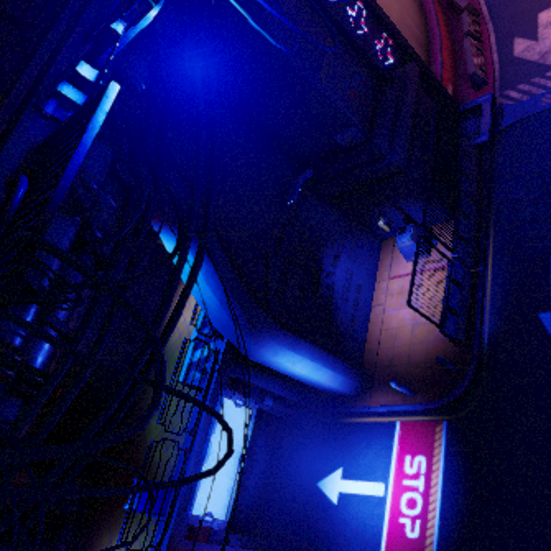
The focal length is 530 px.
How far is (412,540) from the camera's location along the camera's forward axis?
14.4m

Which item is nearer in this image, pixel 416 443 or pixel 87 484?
pixel 416 443

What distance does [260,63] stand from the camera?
15.0 meters

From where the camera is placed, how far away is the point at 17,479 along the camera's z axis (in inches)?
720

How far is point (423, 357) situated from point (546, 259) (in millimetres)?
4991

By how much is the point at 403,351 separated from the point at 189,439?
728cm

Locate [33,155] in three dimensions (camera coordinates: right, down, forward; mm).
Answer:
(-3037, -1559, 7473)

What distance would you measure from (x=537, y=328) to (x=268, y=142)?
33.9 feet

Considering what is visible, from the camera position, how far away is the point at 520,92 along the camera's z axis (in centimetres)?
1891

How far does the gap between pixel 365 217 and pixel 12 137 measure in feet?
45.9

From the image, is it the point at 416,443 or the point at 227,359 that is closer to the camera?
the point at 416,443

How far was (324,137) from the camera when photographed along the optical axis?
16987 mm

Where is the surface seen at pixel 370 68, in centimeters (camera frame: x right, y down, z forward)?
(325, -689, 1719)

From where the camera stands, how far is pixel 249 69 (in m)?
15.4

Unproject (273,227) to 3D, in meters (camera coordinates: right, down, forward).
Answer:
(0.07, -1.54, 17.13)

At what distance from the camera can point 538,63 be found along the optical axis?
743 inches

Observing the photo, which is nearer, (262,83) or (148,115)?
(148,115)

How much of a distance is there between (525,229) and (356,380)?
24.9 ft

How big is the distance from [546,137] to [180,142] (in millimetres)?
12147

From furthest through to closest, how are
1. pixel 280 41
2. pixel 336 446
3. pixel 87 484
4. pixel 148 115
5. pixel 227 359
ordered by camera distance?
pixel 87 484 > pixel 336 446 > pixel 227 359 > pixel 280 41 > pixel 148 115

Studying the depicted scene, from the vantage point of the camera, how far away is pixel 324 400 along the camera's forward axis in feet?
63.2

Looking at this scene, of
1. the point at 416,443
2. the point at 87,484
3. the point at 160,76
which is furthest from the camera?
the point at 87,484

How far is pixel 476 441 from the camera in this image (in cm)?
1417
